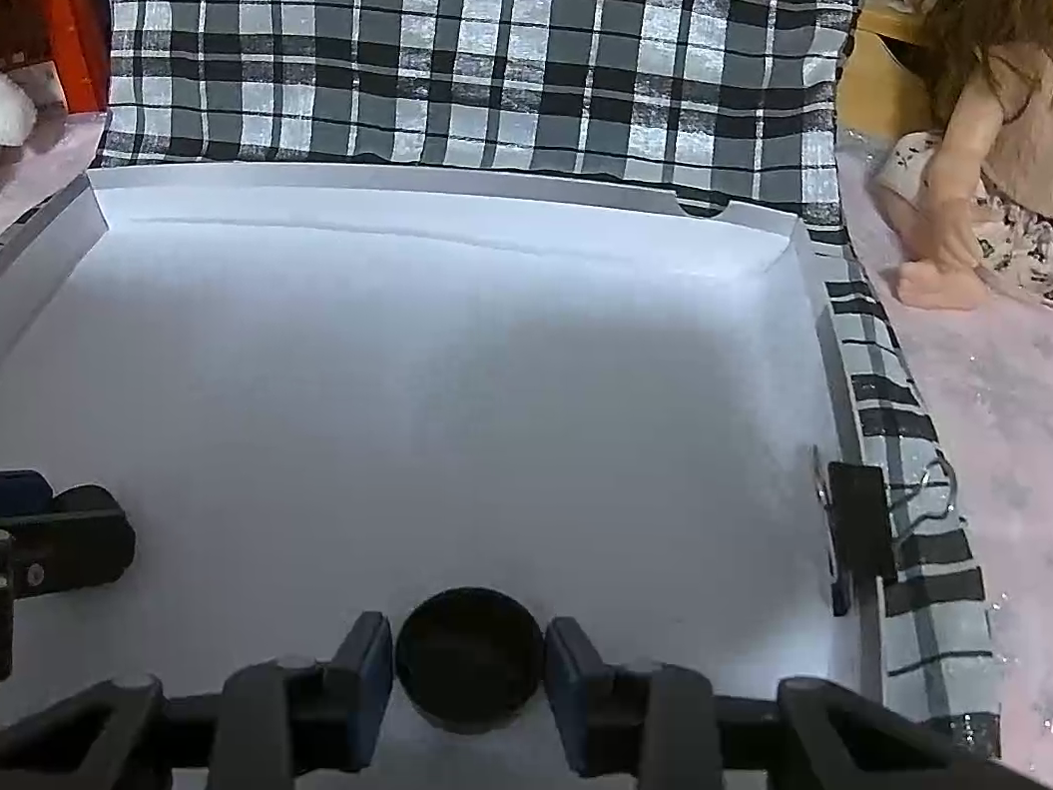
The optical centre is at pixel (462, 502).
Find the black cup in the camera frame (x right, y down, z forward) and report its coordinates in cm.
0.0, 4.1, 15.4

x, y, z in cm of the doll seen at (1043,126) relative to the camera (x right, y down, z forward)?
26.1, -14.7, 23.5

